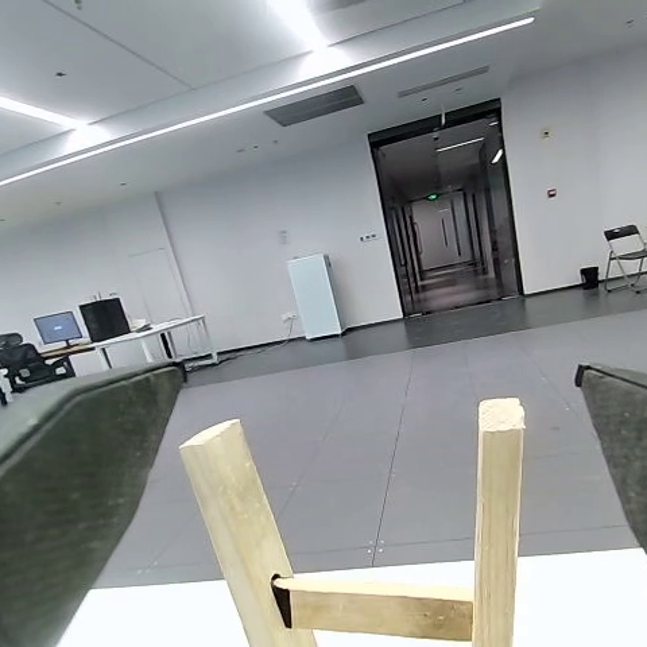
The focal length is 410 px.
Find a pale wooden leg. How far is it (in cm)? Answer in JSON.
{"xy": [495, 605], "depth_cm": 16.5}
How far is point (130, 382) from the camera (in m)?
0.08
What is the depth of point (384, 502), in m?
1.65
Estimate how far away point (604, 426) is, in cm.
9.2
